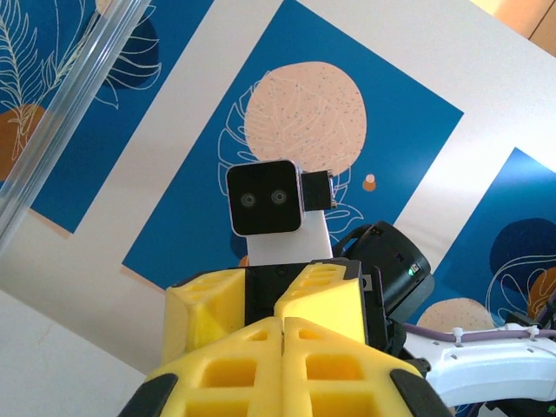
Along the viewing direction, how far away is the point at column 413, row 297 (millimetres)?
I'd say 261 mm.

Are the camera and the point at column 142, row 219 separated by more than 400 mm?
yes

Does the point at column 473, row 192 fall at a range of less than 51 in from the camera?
yes

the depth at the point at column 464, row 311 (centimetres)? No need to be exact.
That's 70 cm.

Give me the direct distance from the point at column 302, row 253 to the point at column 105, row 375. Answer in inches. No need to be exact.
Somewhere around 21 in.

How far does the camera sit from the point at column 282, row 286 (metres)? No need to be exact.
The point at column 282, row 286 sits about 0.18 m away.

